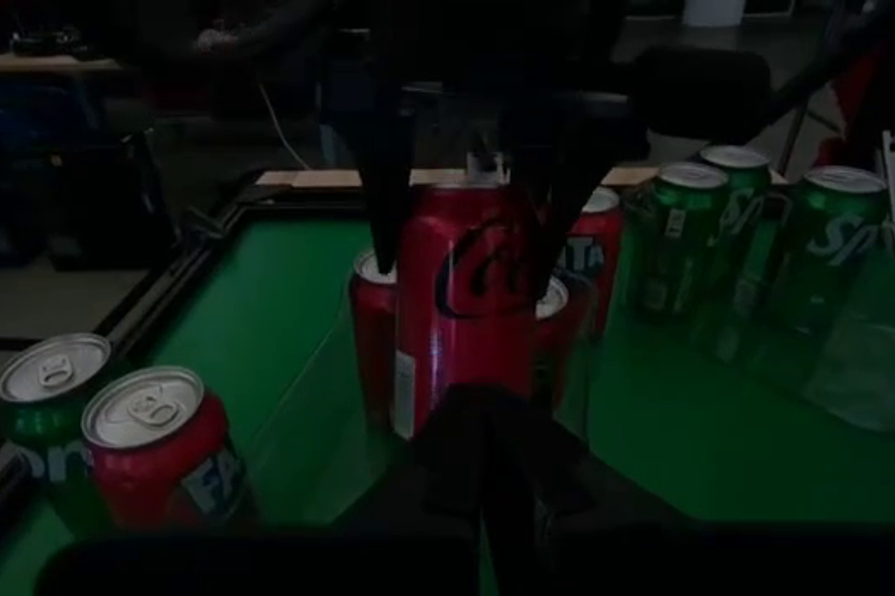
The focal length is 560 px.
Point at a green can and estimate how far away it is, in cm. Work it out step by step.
Pixel: (48, 381)
Endpoints: (52, 338), (52, 506)
Apparent span = 506 - 338 = 168 px
Real span ≈ 9.1 cm
Depth = focal length * real span / apparent span = 560 * 9.1 / 168 = 30.3 cm
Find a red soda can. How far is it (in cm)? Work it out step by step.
Pixel: (467, 315)
Endpoints: (397, 310), (534, 313)
Apparent span = sqrt((534 - 397)^2 + (313 - 310)^2) = 137 px
Real span ≈ 6.0 cm
Depth = focal length * real span / apparent span = 560 * 6.0 / 137 = 24.5 cm
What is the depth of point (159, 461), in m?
0.247
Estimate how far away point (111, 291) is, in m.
2.318
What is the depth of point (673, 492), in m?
0.353
